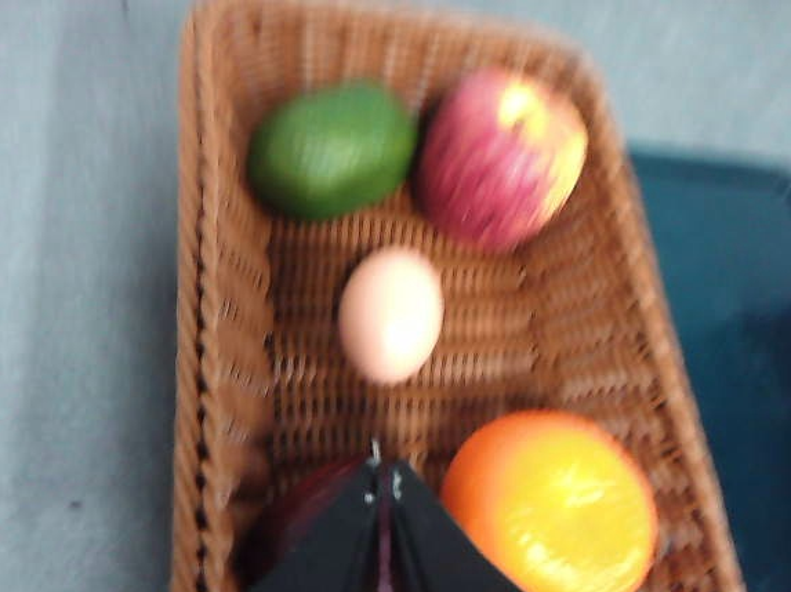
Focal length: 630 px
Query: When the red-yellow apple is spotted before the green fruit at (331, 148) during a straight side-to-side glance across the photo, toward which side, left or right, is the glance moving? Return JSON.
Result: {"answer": "left"}
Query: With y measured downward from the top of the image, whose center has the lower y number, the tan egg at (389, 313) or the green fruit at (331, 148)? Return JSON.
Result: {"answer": "the green fruit"}
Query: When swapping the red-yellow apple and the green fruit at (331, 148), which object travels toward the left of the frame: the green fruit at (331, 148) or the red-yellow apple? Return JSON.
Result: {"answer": "the red-yellow apple"}
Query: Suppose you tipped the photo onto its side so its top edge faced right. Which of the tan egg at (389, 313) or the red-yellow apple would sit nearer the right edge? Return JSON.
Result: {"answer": "the red-yellow apple"}
